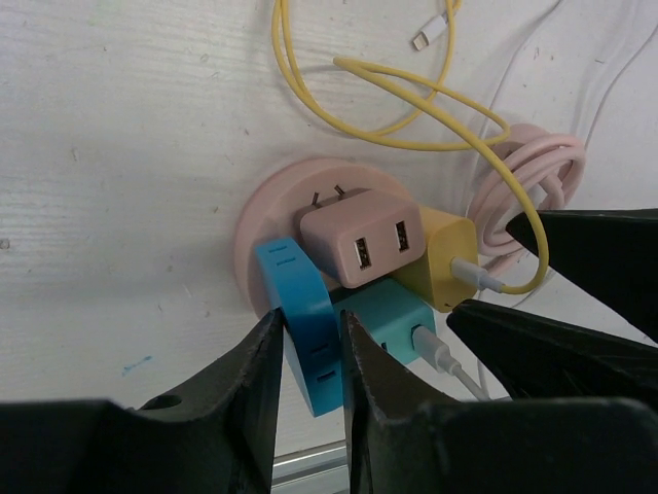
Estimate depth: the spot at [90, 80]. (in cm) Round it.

16 centimetres

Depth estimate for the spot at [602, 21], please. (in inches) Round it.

11 inches

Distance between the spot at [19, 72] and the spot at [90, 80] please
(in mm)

23 millimetres

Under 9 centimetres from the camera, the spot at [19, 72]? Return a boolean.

False

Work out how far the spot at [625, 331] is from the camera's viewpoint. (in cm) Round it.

41 centimetres

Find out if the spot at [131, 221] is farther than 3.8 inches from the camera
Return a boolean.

True

